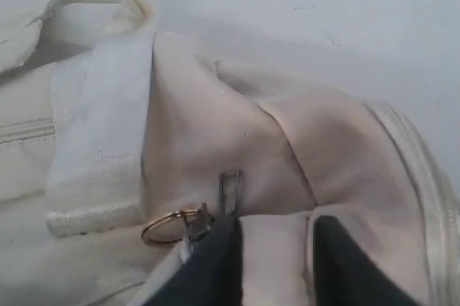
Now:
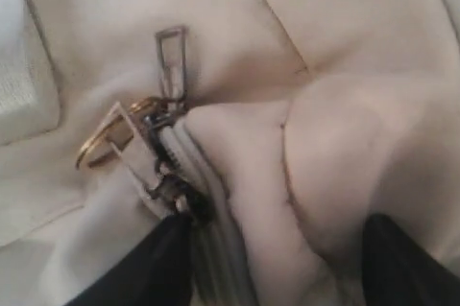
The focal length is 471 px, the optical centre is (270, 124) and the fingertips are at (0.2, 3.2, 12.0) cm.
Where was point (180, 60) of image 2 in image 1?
[234, 190]
